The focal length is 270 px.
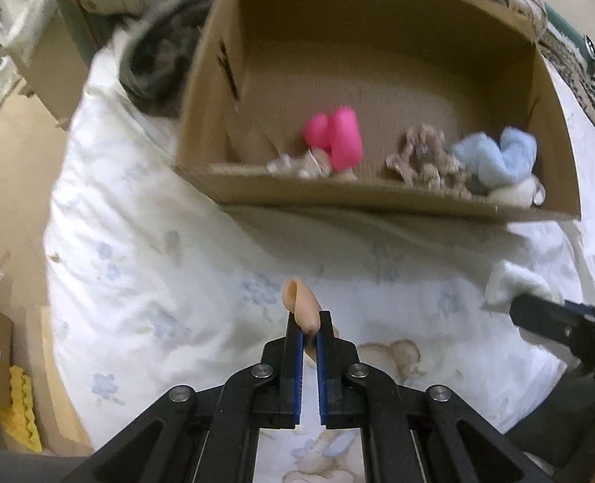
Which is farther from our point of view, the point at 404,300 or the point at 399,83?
the point at 399,83

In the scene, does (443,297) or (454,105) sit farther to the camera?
(454,105)

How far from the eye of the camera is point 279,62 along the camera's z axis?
0.208 m

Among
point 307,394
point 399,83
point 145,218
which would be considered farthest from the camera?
point 399,83

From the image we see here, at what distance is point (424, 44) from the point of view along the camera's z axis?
0.189 metres

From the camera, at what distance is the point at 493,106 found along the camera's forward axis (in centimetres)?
21.5

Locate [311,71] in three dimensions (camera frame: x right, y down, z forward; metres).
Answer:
(0.011, -0.156, 0.210)

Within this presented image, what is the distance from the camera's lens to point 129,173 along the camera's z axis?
0.190 meters

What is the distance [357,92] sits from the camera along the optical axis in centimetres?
21.1

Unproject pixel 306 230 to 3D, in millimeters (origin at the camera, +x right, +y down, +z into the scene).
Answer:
(6, -8, 187)

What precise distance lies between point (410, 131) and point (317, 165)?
101 millimetres

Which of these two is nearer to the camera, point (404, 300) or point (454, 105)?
point (404, 300)

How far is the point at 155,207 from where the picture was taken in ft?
0.600

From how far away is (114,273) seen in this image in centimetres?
16.8

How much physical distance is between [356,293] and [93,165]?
10.30 inches

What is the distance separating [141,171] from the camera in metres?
0.191

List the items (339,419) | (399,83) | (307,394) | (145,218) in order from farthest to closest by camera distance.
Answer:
(399,83), (145,218), (307,394), (339,419)

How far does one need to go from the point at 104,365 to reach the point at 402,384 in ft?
0.729

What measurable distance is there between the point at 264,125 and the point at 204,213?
8.8 cm

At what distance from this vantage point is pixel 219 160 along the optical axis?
15.9 cm

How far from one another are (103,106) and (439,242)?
1.209 ft

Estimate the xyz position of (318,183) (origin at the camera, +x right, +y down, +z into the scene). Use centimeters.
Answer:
(0.8, -2.4, 10.9)
